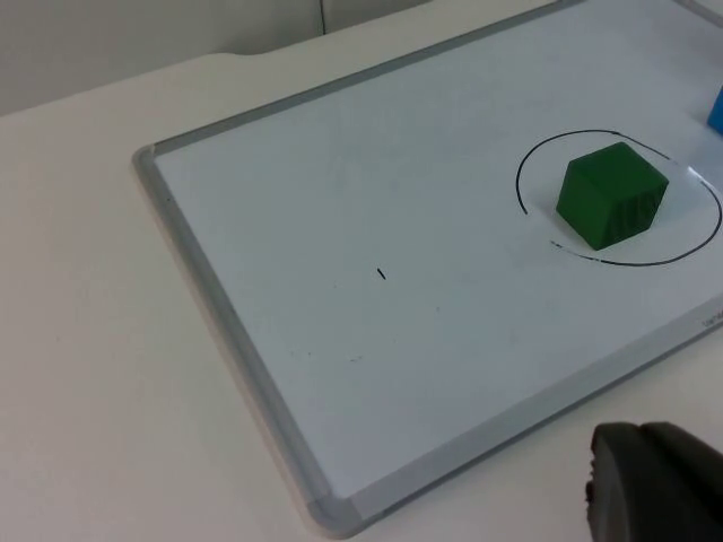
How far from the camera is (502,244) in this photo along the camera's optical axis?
52.0 centimetres

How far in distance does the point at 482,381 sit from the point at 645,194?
17.4cm

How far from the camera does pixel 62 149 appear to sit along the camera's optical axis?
62.5 centimetres

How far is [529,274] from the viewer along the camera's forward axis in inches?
19.66

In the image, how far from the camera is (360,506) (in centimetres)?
39.5

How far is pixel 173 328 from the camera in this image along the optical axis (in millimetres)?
487

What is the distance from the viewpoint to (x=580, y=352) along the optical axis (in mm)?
455

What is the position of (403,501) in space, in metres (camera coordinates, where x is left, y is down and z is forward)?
(-0.022, 0.125, 0.396)

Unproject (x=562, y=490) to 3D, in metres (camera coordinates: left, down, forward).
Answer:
(-0.112, 0.118, 0.398)

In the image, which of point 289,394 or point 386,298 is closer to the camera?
point 289,394

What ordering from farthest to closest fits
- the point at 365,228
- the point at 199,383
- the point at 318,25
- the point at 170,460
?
1. the point at 318,25
2. the point at 365,228
3. the point at 199,383
4. the point at 170,460

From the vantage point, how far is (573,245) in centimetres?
51.6

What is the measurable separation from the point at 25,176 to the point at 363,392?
36.9 cm

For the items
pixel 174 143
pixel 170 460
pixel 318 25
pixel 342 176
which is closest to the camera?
pixel 170 460

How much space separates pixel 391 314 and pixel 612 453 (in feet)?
1.234

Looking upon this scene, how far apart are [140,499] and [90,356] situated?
11.7 centimetres

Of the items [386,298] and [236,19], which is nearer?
[386,298]

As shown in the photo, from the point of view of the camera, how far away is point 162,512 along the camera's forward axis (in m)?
0.400

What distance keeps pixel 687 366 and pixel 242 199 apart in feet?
1.155

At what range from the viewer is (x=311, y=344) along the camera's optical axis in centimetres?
47.0

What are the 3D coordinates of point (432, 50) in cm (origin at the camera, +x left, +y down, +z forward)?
(-6.6, -23.3, 69.7)

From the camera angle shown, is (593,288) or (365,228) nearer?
(593,288)

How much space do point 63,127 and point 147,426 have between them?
1.137 feet
